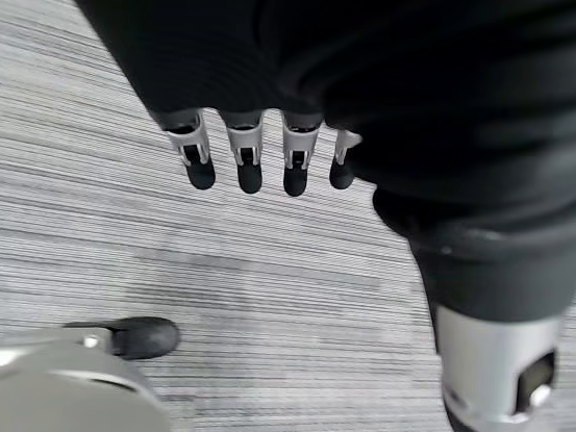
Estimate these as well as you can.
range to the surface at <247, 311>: 620 mm
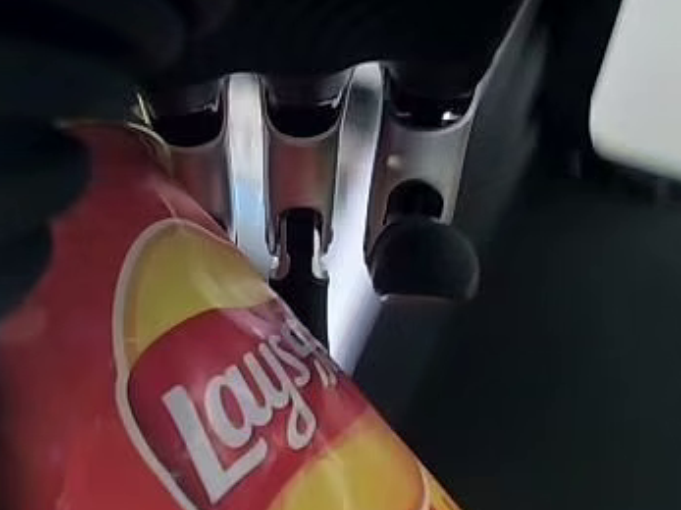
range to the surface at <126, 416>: 77 mm
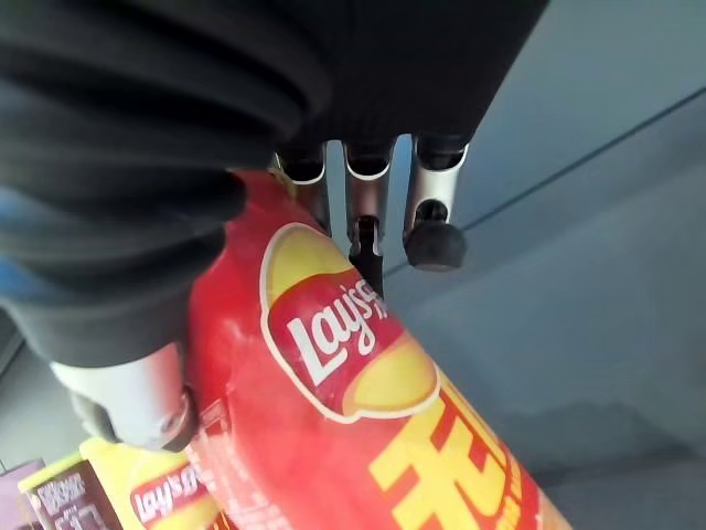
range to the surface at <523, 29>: 61 mm
